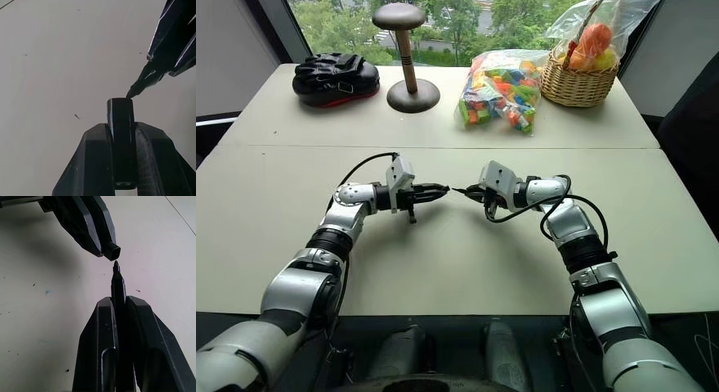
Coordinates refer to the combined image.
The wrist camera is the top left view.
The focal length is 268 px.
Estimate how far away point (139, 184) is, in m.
0.09
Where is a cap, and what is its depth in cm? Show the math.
Pixel: (121, 117)
Edge pixels: (119, 98), (125, 189)
Apparent span = sqrt((125 - 119)^2 + (189 - 98)^2) = 91 px
Actual span: about 3.3 cm
Depth = focal length * actual span / apparent span = 268 * 3.3 / 91 = 9.7 cm
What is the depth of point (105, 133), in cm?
8.3
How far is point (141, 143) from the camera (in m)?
0.08
